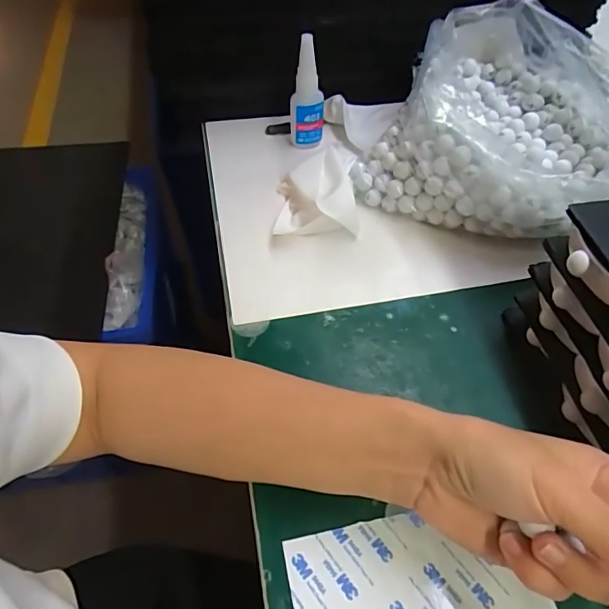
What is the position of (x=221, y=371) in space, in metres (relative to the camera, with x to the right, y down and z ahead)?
(-0.049, 0.040, 0.286)

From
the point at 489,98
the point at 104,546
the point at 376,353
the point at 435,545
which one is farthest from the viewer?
the point at 489,98

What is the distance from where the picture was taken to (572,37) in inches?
16.67

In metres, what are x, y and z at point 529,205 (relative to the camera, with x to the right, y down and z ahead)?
(0.175, -0.077, 0.368)

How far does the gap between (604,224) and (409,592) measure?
0.24m

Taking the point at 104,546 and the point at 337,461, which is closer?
the point at 337,461

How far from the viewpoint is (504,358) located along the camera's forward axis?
35.6 cm

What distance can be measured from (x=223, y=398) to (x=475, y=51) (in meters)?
0.48

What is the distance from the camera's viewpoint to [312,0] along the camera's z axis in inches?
18.67

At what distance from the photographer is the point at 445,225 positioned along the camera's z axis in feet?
1.42

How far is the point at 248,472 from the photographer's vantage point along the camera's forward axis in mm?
273

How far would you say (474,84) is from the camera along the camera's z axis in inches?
19.87

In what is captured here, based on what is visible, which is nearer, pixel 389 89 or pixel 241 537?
pixel 241 537

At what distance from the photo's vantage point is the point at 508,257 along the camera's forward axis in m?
0.42

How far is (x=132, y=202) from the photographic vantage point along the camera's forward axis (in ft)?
2.96

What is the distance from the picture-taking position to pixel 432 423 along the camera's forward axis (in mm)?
237

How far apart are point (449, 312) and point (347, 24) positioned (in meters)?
0.33

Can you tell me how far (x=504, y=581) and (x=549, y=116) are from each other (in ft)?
1.35

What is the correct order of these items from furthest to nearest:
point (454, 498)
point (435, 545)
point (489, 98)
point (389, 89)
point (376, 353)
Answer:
point (389, 89) > point (489, 98) > point (376, 353) > point (435, 545) > point (454, 498)

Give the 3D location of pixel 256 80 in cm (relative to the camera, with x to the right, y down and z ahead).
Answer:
(-4.9, -23.0, 48.8)

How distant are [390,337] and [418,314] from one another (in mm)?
34

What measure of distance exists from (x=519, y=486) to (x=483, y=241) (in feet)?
0.90

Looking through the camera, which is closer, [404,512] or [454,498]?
[454,498]
